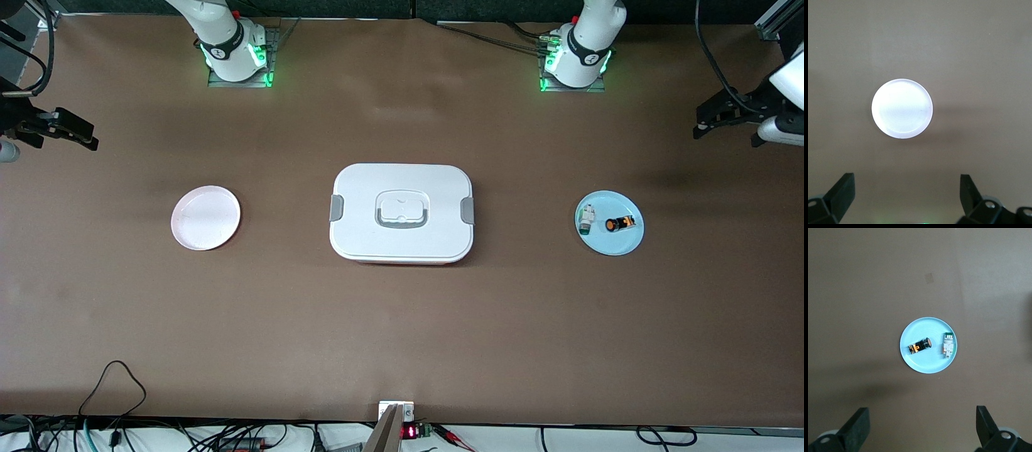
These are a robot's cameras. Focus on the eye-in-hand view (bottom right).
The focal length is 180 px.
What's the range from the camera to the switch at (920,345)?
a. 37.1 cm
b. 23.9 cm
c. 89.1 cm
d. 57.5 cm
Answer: d
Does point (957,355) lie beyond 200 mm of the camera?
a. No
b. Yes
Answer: b
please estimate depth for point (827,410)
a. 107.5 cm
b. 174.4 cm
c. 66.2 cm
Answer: c
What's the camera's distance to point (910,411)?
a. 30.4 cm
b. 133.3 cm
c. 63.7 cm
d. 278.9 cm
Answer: c
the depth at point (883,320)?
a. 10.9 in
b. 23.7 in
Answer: b
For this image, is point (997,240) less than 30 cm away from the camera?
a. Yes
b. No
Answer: b
